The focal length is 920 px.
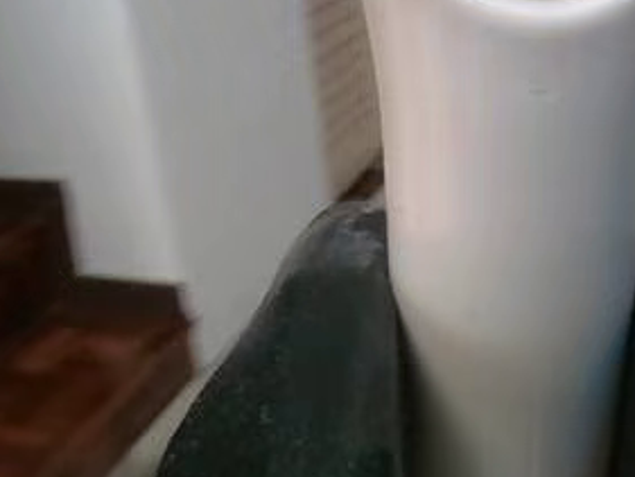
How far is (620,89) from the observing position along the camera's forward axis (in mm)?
61

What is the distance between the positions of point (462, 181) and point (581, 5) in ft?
0.048

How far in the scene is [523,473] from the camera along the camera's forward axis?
7.7cm

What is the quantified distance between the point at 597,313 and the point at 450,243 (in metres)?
0.013

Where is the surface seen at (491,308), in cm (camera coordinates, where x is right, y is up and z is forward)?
(1.3, -0.5, 6.8)

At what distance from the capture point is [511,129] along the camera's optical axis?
6.1cm

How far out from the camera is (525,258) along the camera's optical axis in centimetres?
6.6

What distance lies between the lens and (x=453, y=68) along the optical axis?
6.1 centimetres

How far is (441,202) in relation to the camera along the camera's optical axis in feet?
0.217

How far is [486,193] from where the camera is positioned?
64mm

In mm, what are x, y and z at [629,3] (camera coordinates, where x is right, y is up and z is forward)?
(21, 16, 58)

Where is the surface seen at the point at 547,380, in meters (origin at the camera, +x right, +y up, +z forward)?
(0.018, -0.011, 0.071)

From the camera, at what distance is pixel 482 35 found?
59 millimetres

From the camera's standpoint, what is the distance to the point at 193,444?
0.213ft

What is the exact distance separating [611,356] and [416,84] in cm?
2.8
